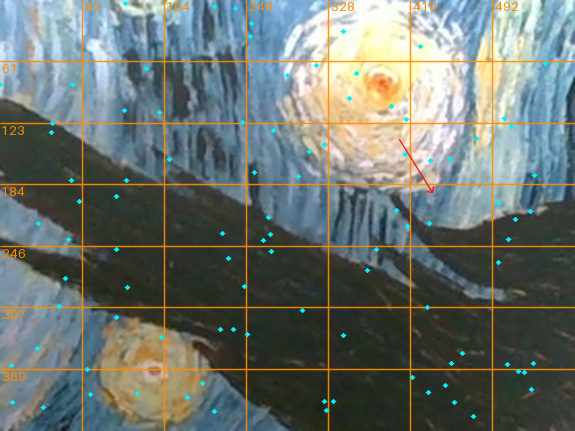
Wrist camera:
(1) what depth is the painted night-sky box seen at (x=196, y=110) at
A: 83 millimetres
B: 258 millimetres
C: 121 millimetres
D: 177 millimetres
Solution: A
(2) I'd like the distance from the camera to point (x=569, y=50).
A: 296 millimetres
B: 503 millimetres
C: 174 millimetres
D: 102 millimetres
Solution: D
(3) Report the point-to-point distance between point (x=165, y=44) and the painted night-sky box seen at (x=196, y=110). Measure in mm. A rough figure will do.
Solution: 7 millimetres.
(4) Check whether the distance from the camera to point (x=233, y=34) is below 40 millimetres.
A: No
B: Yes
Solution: A
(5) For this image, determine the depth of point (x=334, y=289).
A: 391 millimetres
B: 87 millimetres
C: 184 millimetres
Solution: B
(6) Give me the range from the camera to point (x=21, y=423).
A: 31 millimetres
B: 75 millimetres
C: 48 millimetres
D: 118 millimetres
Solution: B
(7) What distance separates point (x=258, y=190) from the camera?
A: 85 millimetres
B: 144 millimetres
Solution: A
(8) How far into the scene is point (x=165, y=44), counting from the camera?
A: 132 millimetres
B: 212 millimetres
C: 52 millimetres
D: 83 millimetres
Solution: D
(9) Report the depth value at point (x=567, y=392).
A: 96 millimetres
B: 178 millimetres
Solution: A
